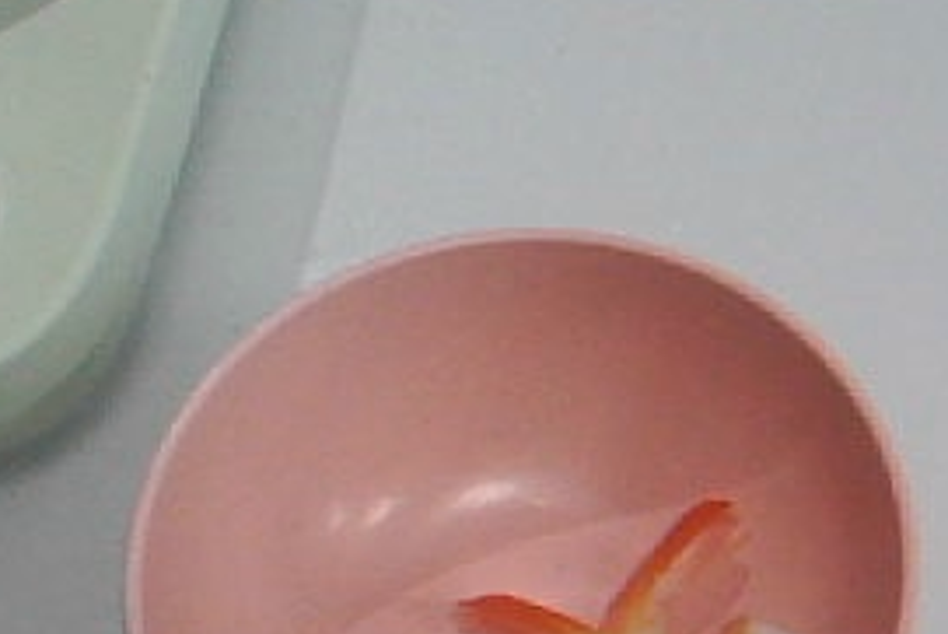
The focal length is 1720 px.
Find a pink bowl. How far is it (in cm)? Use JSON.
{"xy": [484, 415], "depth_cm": 34.4}
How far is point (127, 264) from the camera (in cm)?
34.3
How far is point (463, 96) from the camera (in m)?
0.423
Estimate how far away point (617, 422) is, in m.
0.344
